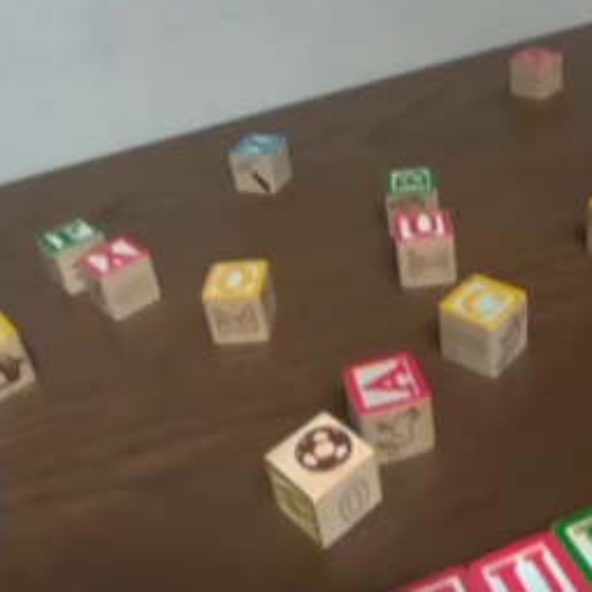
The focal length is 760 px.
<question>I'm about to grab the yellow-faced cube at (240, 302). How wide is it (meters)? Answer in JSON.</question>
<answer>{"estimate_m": 0.036}</answer>
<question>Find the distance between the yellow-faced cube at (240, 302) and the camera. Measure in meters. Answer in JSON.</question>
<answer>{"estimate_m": 0.371}</answer>
